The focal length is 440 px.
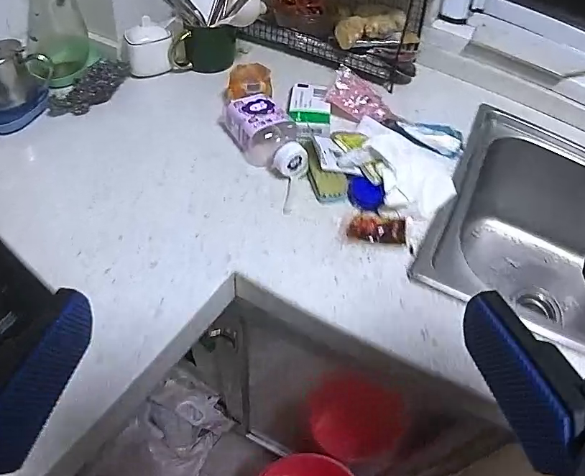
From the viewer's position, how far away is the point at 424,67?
2.398 feet

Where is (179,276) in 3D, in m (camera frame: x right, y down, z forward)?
(-0.108, 0.039, 0.413)

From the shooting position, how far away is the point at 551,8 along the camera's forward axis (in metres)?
0.617

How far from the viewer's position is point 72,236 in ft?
1.401

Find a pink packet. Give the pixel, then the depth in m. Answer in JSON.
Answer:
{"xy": [358, 97], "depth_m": 0.576}

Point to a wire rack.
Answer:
(333,18)

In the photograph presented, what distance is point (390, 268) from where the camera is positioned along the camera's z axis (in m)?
0.438

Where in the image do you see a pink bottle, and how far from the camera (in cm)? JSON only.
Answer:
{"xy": [261, 129], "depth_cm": 49.6}

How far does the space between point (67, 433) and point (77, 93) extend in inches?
18.53

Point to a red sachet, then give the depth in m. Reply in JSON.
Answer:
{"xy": [376, 230], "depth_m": 0.459}

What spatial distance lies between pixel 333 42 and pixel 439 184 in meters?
0.326

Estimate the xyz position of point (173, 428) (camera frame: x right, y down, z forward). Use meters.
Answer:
(-0.236, 0.402, 0.825)

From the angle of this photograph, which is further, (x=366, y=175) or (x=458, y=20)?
(x=458, y=20)

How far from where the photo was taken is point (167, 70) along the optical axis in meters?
0.642

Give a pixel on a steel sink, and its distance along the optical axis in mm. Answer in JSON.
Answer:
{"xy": [548, 226], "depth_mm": 685}

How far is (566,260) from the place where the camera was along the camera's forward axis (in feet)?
2.261

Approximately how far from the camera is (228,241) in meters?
0.447

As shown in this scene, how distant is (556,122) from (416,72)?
272 millimetres

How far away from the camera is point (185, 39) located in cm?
62.3

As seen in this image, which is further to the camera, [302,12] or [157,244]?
[302,12]

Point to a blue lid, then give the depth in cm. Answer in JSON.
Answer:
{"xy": [366, 192], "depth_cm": 47.7}

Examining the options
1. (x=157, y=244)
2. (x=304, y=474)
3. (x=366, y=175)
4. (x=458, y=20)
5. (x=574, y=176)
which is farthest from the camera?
(x=304, y=474)
